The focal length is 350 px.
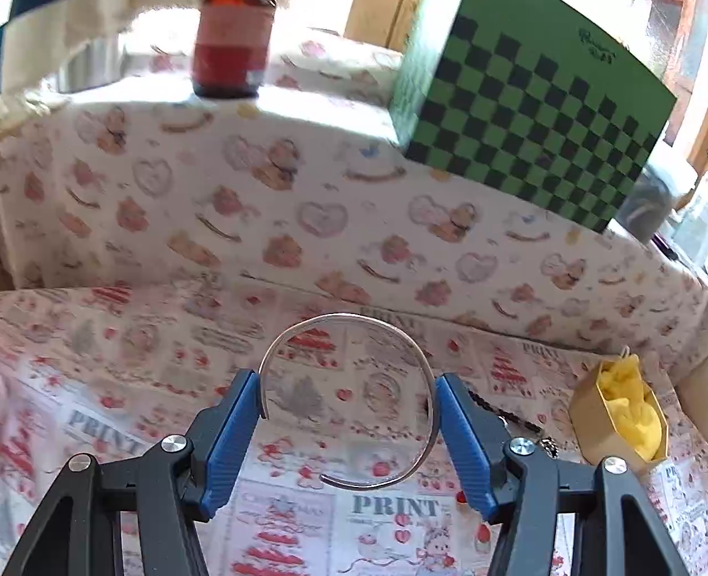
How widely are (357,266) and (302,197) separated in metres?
0.07

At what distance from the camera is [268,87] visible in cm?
24.3

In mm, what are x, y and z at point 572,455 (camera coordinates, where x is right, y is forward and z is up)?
(185, 221, -140)

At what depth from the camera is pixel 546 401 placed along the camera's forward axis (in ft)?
0.85

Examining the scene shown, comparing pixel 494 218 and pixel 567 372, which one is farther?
pixel 567 372

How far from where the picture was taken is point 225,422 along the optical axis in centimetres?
7.9

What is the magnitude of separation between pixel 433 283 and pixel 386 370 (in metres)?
0.09

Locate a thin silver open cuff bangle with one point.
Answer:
[347,402]

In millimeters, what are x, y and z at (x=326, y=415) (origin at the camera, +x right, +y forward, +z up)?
(-17, 208, -81)

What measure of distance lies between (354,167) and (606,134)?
6.77 inches

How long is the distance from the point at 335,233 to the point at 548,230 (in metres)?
0.17

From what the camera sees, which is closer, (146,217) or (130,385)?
(130,385)

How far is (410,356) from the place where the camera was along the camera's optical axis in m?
0.27

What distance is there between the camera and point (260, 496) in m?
0.15

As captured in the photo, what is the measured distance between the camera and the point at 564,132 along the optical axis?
0.17 metres

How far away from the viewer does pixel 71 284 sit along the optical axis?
0.27 meters

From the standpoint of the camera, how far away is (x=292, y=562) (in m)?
0.13

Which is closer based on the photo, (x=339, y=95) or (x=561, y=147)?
(x=561, y=147)
